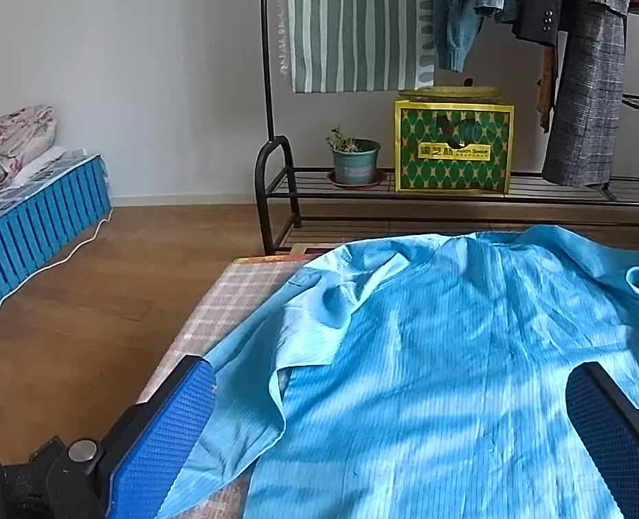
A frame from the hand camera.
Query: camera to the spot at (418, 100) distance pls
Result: 1136 millimeters
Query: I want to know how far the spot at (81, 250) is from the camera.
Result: 1651 millimeters
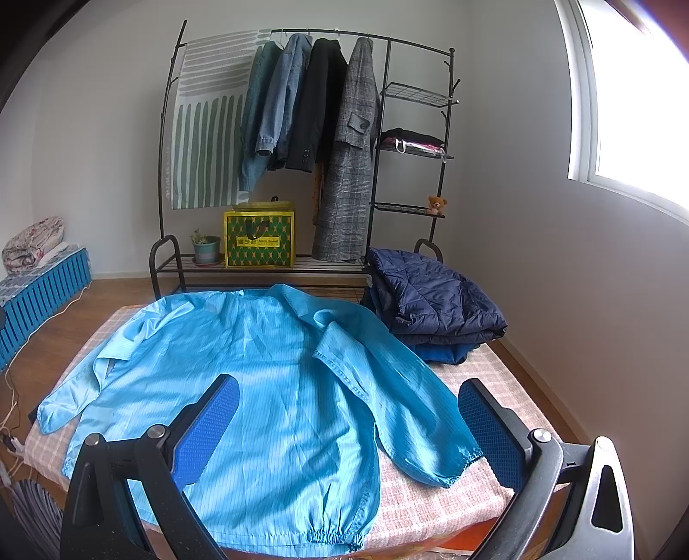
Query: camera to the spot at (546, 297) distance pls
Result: 943 millimeters
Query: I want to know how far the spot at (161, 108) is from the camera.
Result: 1049 millimeters
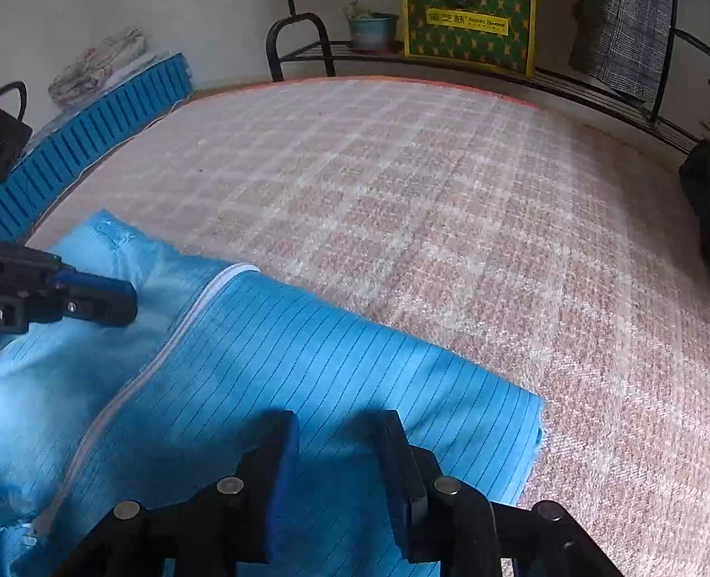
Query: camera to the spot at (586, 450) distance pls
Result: 120 millimeters
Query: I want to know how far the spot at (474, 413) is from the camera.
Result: 113 millimeters
